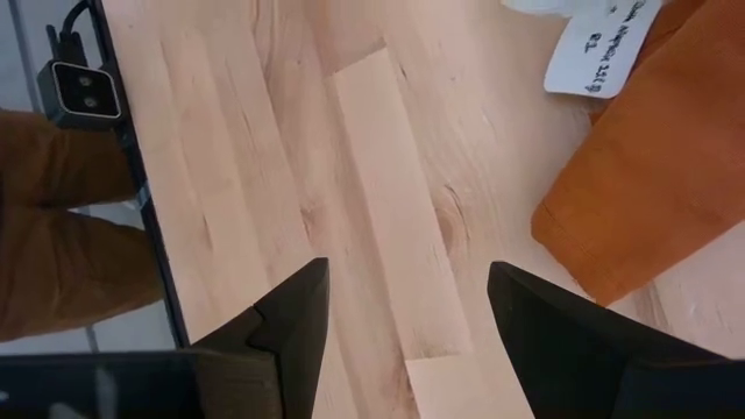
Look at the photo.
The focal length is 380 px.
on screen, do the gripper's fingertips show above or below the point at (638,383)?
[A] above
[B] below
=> A
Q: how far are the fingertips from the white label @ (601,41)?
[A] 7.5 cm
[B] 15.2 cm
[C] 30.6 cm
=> B
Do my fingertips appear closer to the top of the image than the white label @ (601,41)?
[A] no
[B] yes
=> A
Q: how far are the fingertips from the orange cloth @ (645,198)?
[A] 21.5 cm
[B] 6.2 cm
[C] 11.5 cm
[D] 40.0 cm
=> C
